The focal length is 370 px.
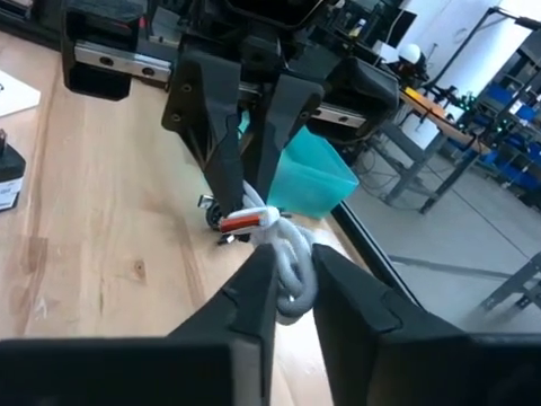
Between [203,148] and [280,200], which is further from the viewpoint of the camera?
[280,200]

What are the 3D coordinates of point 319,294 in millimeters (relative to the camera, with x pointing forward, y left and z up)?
(99, -13, -25)

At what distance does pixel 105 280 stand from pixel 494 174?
5.400 metres

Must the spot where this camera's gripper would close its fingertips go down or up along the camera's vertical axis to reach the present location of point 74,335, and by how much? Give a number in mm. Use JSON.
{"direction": "down", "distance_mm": 57}

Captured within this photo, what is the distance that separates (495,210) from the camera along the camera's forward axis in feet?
14.159

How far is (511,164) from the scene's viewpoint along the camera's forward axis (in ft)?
14.980

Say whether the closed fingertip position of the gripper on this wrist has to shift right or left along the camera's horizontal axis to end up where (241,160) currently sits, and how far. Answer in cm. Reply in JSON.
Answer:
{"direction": "left", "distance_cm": 2.4}

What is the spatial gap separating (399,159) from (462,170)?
0.568m

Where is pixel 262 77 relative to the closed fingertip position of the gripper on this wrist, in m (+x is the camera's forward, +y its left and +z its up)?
(0.092, 0.013, 0.087)

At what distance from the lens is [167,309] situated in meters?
0.251

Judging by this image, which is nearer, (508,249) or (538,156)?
(508,249)

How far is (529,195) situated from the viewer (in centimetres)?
449.3

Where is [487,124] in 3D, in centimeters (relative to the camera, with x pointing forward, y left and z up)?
(315.2, -186.2, 67.3)

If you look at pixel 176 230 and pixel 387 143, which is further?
pixel 387 143

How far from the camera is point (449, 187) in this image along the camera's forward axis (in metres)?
3.338

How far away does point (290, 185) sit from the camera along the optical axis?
418 mm

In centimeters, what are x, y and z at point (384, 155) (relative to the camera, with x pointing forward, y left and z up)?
(351.9, -109.1, 45.9)

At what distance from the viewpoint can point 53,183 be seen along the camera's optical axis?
28.7 cm

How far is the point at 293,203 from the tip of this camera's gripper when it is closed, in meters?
0.332

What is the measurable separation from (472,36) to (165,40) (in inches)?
166.72

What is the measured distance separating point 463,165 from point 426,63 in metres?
1.207

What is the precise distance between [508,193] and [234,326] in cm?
558.0

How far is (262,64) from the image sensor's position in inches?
7.66

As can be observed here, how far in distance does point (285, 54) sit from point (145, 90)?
368 millimetres

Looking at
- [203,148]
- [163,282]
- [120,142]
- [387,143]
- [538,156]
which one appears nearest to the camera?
[203,148]

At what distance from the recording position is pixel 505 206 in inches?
179.21

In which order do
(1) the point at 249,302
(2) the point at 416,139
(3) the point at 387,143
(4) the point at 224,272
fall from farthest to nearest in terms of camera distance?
1. (3) the point at 387,143
2. (2) the point at 416,139
3. (4) the point at 224,272
4. (1) the point at 249,302
